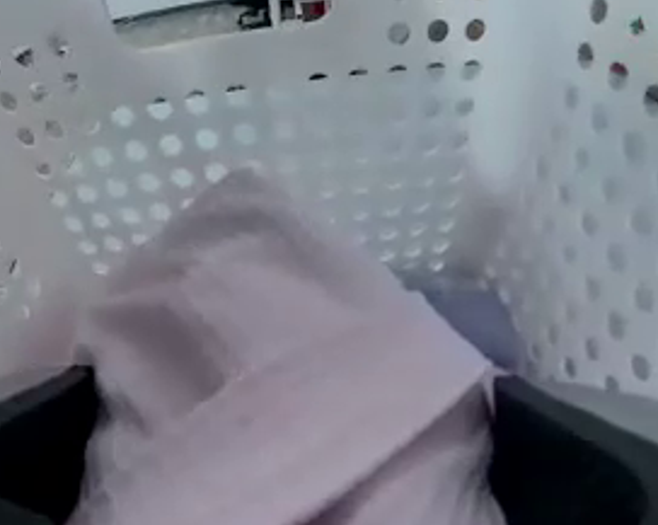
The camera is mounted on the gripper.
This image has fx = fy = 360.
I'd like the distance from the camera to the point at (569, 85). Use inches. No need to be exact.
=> From where the picture was taken, the point at (569, 85) is about 4 inches away.
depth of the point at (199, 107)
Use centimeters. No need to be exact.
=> The point at (199, 107) appears at a camera distance of 12 centimeters.
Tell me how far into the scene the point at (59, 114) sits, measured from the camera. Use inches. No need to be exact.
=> From the lens, the point at (59, 114) is about 4 inches away.
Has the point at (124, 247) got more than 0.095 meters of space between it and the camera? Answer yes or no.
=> yes
